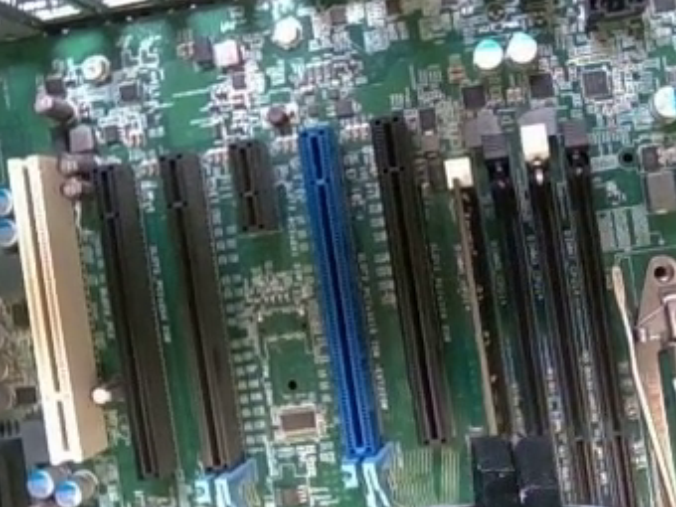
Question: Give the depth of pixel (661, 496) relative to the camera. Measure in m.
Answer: 0.20 m.

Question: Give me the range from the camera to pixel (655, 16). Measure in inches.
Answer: About 8 in from the camera.

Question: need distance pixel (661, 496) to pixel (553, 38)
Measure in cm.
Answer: 13 cm or so.

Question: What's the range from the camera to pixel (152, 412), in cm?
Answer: Roughly 23 cm from the viewpoint.

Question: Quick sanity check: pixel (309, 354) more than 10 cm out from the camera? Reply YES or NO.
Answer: YES.

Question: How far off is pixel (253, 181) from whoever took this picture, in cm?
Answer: 22 cm or so.

